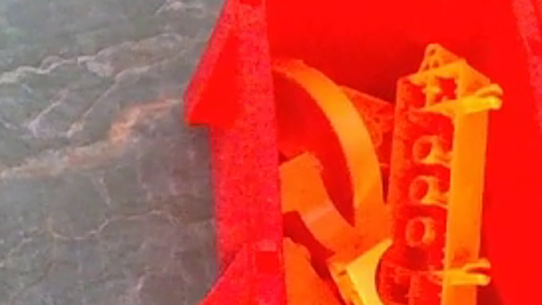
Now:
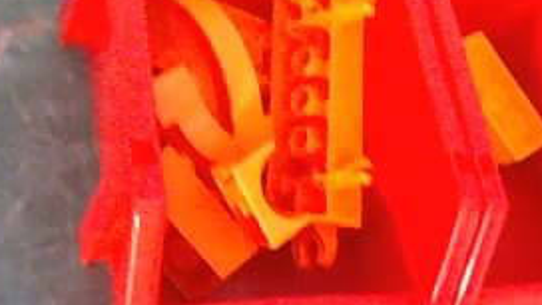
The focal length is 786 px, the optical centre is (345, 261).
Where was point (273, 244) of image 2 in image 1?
out of view
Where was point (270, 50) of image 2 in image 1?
[390, 135]
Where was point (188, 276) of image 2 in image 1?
out of view
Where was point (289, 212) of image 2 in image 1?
out of view
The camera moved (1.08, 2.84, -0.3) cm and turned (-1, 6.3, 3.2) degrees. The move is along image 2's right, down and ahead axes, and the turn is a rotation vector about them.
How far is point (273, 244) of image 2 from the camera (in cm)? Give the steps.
Same point in image 1: out of view, so can't triangulate
Estimated depth ≈ 26.5 cm
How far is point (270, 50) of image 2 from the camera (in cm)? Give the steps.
Same point in image 1: (390, 135)
Lens distortion: small
With the camera's turn undone = (390, 135) rotated by (1, -6.3, -3.2) degrees = (296, 121)
Disparity in y = 121 - 50 = 71 px
Pixels from centre = 121 - 261 = -140 px
Depth = (focal length × move down - pixels from centre × move ahead) / disparity = (786 × 2.84 - (-140) × (-0.3)) / 71 = (2232.24 - 42) / 71 = 2190.24 / 71 = 30.8 cm
